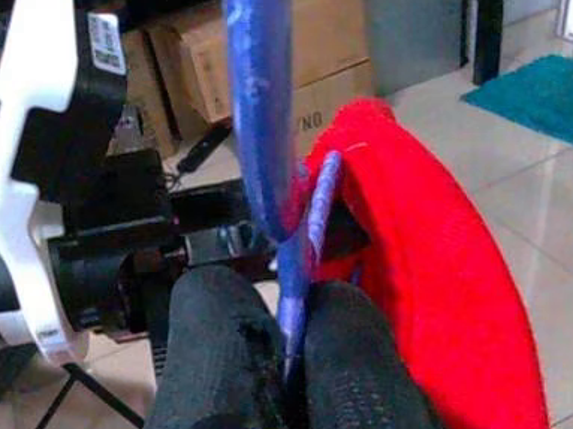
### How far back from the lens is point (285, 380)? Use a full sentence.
Relative to the camera, point (285, 380) sits at a depth of 7.2 cm.

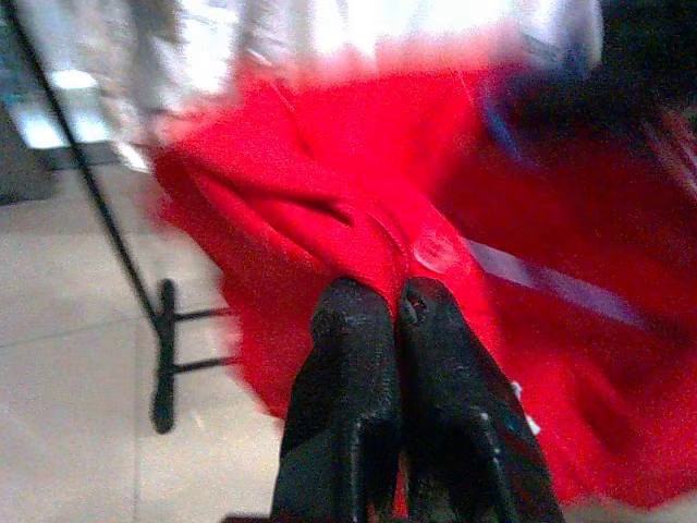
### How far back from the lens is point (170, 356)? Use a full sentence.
Relative to the camera, point (170, 356) sits at a depth of 86.2 cm.

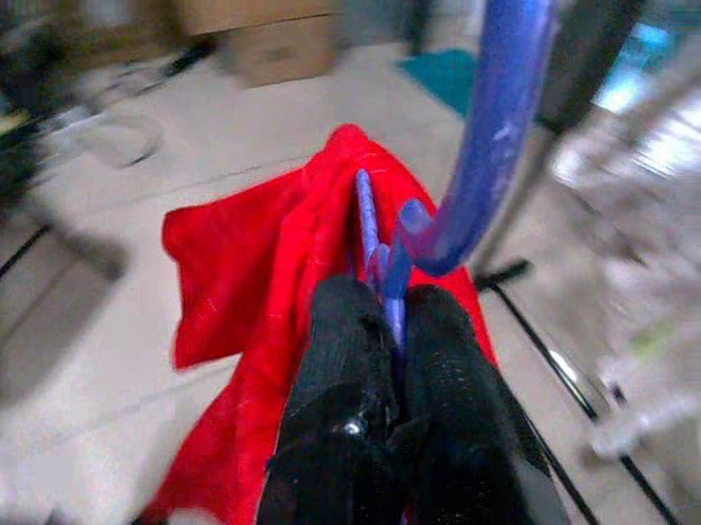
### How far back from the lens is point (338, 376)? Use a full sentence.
Relative to the camera, point (338, 376) sits at a depth of 6.2 cm.

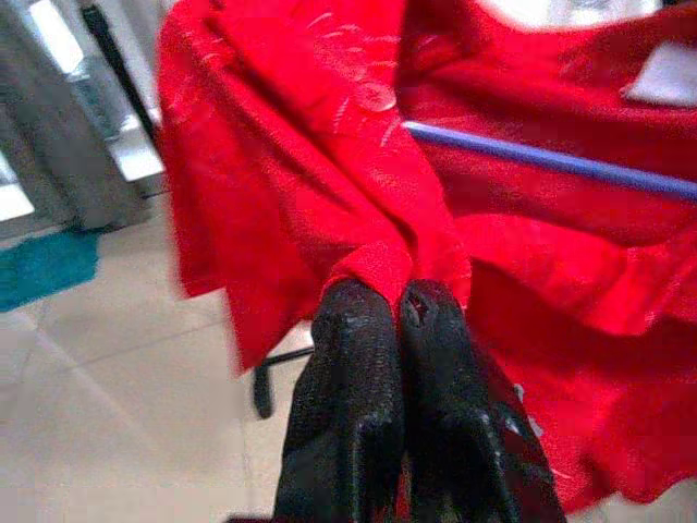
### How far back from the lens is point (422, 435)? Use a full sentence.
Relative to the camera, point (422, 435) sits at a depth of 6.4 cm.

